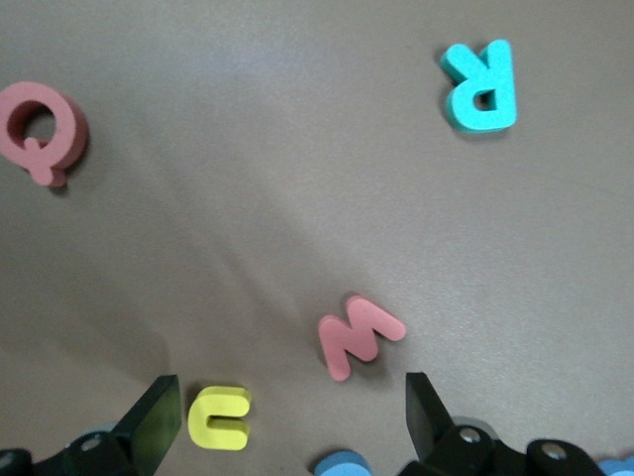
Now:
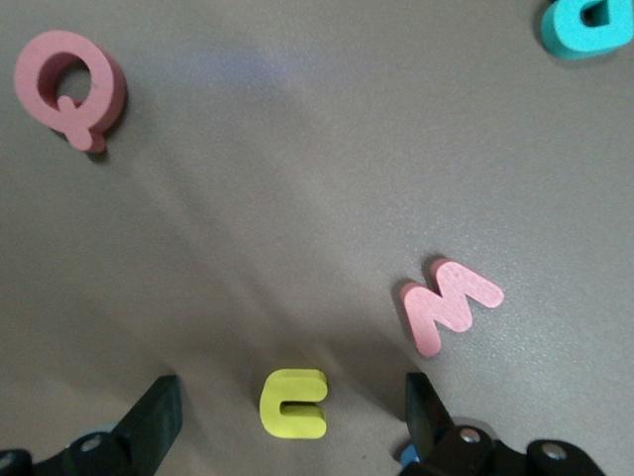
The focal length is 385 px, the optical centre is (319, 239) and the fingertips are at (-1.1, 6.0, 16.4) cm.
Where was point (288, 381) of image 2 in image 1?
[215, 397]
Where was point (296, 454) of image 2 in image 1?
[218, 464]
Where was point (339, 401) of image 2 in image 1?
[261, 417]
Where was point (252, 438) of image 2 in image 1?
[181, 448]
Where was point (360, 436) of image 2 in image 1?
[279, 450]
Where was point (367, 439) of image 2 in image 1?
[285, 453]
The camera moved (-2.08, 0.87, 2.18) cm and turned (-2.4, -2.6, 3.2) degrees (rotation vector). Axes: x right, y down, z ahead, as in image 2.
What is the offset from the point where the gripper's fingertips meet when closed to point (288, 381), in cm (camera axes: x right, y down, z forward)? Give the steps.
Same point in image 1: (215, 397)
Lens distortion: small
Corrected for the turn = (215, 397) rotated by (2.4, 2.6, -3.2) degrees = (243, 382)
Disparity in x = 243 - 288 = -45 px
Pixels from centre = 243 - 319 = -76 px
Depth = (focal length * move right - pixels from centre * move ahead) / disparity = (385 * (-2.08) - (-76) * 2.18) / (-45) = (-800.8 - (-165.68)) / (-45) = -635.12 / (-45) = 14.1 cm
Right of the camera = (x - centre x) * depth / focal length = (288 - 319) * 14.1 / 385 = -1.1 cm
Down from the camera = (y - centre y) * depth / focal length = (381 - 239) * 14.1 / 385 = 5.2 cm
From the fingertips = (right, down, depth) - fingertips = (-1.1, 5.2, 14.1) - (-1.1, 6.0, 16.4) = (0.0, -0.8, -2.3) cm
Would the fingertips close on that exact spot? maybe
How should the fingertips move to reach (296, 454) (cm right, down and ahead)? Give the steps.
Same point in image 1: (218, 464)
Lens distortion: small
Corrected for the turn = (218, 464) rotated by (2.4, 2.6, -3.2) degrees = (250, 445)
Disparity in x = 250 - 296 = -46 px
Pixels from centre = 250 - 319 = -69 px
Depth = (focal length * move right - pixels from centre * move ahead) / disparity = (385 * (-2.08) - (-69) * 2.18) / (-46) = (-800.8 - (-150.42)) / (-46) = -650.38 / (-46) = 14.1 cm
Right of the camera = (x - centre x) * depth / focal length = (296 - 319) * 14.1 / 385 = -0.8 cm
Down from the camera = (y - centre y) * depth / focal length = (454 - 239) * 14.1 / 385 = 7.9 cm
From the fingertips = (right, down, depth) - fingertips = (-0.8, 7.9, 14.1) - (-1.1, 6.0, 16.4) = (0.3, 1.9, -2.3) cm
Would the fingertips close on that exact spot? maybe
